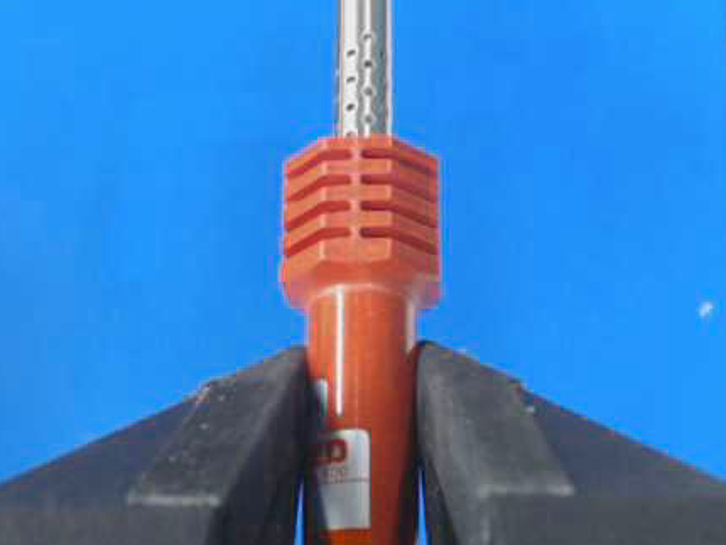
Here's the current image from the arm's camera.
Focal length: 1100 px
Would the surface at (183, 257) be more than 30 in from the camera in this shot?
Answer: No.
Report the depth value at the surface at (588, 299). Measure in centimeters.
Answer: Approx. 30.4 cm.
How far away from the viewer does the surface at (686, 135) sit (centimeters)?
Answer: Approx. 32.5 cm.
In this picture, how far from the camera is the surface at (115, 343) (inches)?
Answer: Approx. 12.3 in.
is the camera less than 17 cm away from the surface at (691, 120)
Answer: No.
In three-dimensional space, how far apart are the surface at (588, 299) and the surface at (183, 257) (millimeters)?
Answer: Approx. 117 mm.
